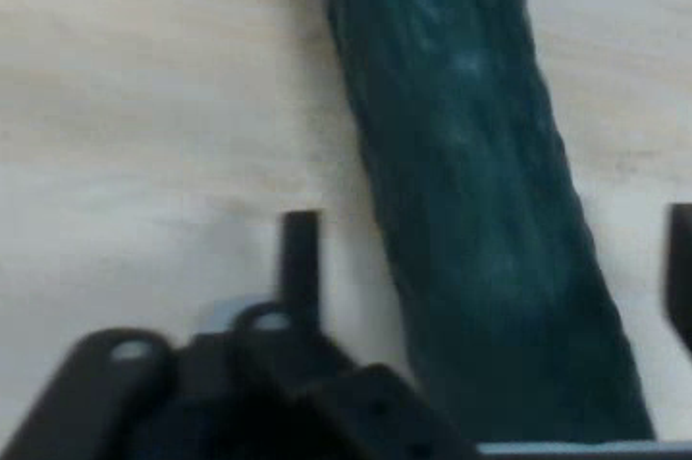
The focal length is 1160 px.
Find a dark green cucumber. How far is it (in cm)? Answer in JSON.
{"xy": [552, 360], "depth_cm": 18.9}
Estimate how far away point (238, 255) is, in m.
0.219
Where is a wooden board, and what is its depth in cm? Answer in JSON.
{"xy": [18, 97], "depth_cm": 22.0}
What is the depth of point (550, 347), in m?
0.190
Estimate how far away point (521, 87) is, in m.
0.192
